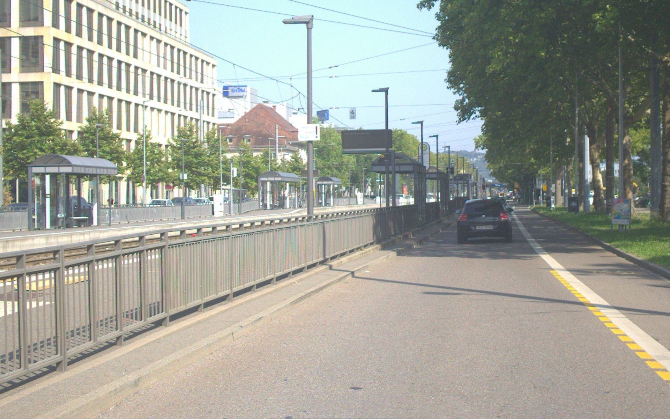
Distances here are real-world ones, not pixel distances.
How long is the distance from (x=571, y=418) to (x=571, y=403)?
0.51 meters

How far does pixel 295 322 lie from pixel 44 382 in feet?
18.3

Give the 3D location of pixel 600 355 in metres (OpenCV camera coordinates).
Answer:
(2.66, 1.49, 11.89)

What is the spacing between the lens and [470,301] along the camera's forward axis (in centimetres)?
1782

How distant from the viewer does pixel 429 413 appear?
851 cm

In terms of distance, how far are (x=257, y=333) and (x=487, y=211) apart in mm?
25714

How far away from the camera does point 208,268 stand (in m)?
13.2

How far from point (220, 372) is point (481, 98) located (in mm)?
53070

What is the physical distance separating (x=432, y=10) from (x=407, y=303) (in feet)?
73.6

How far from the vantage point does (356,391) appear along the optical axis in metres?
9.45

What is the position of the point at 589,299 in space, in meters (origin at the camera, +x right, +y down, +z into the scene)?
(4.00, 1.45, 18.62)

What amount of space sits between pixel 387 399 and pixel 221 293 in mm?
4974

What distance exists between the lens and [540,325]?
14.6m

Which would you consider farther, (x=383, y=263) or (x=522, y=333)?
(x=383, y=263)

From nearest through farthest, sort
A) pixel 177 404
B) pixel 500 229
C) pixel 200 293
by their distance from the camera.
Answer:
pixel 177 404
pixel 200 293
pixel 500 229

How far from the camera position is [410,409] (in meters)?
8.62

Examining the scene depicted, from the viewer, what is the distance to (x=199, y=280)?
42.2ft

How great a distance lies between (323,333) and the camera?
13.4m

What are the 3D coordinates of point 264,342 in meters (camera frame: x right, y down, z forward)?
(-0.71, 1.41, 12.38)

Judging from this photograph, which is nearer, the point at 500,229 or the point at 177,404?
the point at 177,404

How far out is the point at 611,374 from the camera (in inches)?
413

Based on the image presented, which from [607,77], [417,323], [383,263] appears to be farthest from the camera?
[607,77]
